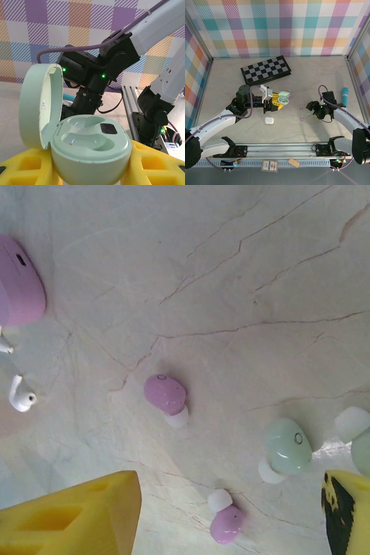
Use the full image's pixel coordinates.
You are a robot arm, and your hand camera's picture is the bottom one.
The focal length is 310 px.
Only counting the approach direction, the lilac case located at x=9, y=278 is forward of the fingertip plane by 11.4 centimetres.
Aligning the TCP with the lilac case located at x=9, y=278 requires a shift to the left.
